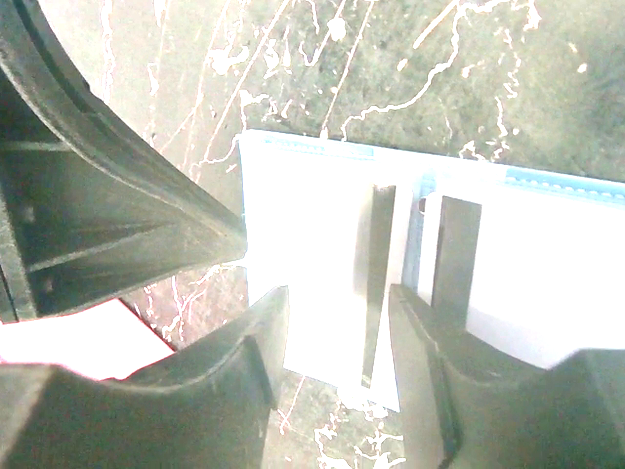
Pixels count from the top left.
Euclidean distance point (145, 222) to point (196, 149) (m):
0.06
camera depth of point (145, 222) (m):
0.15
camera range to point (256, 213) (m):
0.18
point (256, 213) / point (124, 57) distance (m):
0.11
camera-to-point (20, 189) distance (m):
0.13
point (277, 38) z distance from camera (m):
0.15
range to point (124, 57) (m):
0.21
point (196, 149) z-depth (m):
0.20
